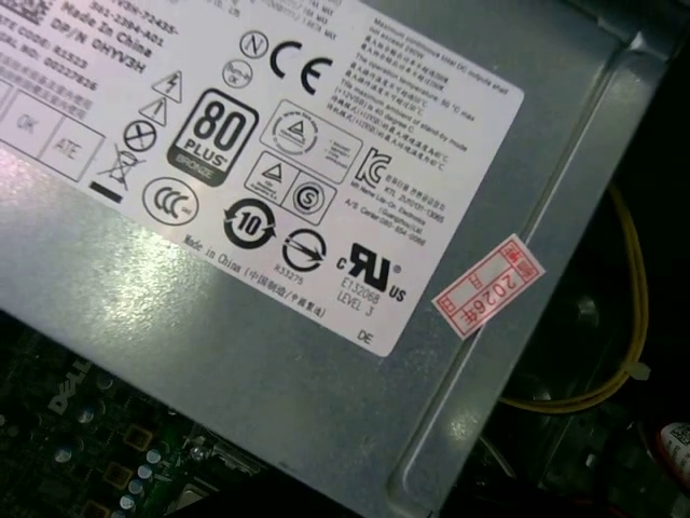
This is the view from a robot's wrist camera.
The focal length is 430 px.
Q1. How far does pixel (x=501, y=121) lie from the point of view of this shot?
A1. 0.06 m.

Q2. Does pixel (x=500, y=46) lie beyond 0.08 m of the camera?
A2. No.

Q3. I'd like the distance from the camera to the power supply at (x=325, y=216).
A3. 0.06 m.

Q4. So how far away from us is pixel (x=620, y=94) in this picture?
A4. 0.06 m.

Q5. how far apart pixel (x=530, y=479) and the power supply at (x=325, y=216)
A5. 0.21 m.

